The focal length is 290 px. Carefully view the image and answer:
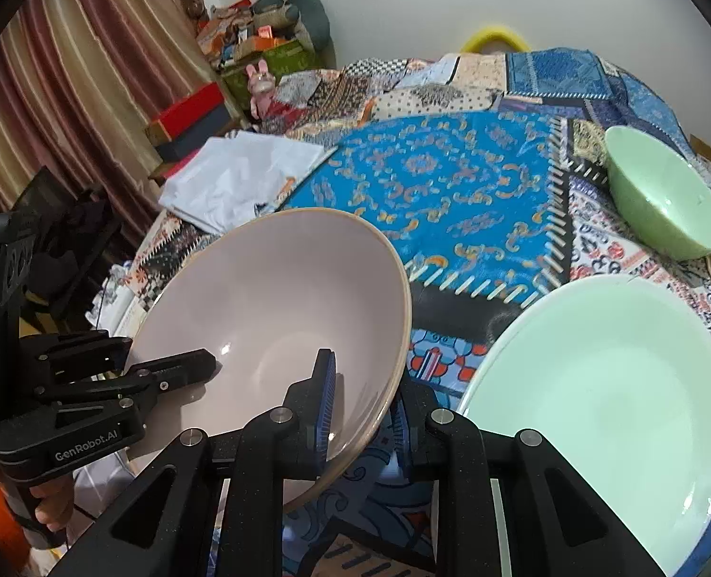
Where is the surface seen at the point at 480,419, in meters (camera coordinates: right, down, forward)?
(0.050, 0.052, 0.102)

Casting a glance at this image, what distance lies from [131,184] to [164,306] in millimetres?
1513

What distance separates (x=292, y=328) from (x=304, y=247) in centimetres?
4.7

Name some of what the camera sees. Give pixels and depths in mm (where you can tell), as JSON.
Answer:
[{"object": "pale green plate", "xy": [611, 402]}, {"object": "patchwork cloth", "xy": [440, 179], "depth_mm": 233}]

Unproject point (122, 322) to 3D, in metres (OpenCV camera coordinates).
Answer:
(-0.558, 0.080, 0.535)

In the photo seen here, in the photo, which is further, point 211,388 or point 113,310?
point 113,310

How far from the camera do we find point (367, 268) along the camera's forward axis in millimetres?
135

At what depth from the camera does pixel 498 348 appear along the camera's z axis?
11.4 cm

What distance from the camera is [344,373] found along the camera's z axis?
0.140 m

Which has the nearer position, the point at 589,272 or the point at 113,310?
the point at 589,272

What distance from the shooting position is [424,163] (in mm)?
250

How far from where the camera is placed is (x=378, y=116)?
1.611 feet

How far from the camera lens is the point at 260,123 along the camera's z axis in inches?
34.07

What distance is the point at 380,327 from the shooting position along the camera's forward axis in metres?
0.123

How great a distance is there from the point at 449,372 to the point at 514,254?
3.33 inches

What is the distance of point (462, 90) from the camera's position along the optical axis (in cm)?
46.6

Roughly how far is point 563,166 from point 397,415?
25.0 cm

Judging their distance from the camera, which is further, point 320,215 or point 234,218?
point 234,218
